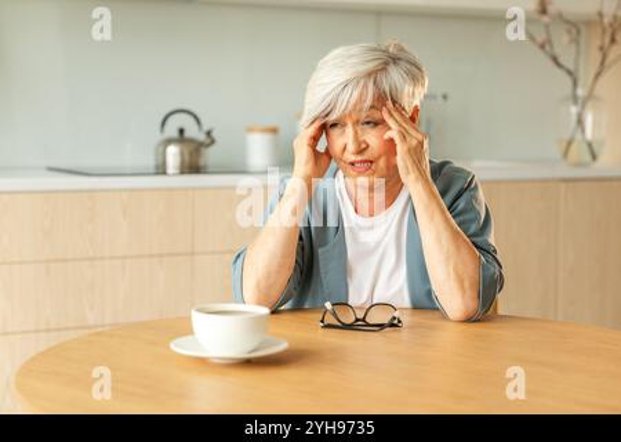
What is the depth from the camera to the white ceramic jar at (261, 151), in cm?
416.0
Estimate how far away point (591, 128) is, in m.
4.71
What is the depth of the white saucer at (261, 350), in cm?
167.0
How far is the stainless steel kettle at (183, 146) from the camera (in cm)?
388.7
